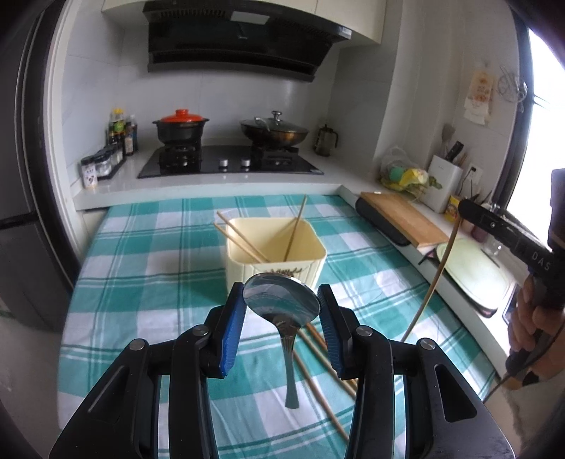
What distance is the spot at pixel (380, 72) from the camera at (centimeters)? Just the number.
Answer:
76.0
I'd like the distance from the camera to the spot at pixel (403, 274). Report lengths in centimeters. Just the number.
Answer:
53.1
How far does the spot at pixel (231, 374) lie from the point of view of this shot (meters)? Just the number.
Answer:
0.276
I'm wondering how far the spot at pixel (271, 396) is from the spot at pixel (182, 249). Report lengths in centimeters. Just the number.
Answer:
37.5
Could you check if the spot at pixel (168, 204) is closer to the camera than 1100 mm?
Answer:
Yes.
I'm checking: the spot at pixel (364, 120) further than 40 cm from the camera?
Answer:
Yes.
